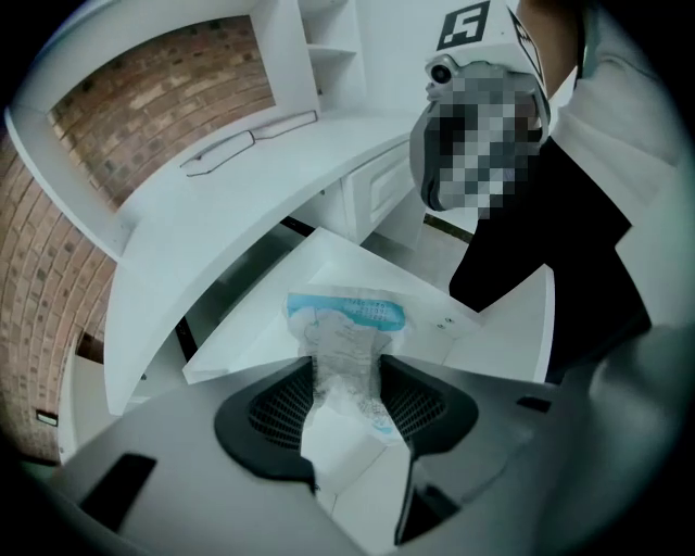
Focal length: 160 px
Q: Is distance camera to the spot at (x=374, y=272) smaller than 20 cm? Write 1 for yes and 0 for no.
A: 0
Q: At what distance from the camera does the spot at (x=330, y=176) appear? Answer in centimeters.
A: Roughly 17.3 cm.
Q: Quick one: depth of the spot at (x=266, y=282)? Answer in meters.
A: Roughly 0.252 m.
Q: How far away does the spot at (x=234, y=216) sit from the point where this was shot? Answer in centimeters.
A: Roughly 14.8 cm.
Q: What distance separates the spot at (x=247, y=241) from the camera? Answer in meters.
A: Roughly 0.132 m.
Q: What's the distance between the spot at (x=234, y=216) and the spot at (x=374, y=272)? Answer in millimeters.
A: Roughly 197 mm.
